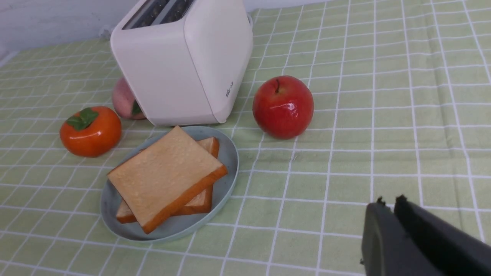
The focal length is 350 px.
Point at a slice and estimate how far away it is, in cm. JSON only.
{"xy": [169, 173], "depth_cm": 43.3}
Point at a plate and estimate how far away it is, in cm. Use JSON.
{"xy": [179, 225], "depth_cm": 40.9}
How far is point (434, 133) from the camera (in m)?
0.404
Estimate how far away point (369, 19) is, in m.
0.614
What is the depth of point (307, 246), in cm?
35.1
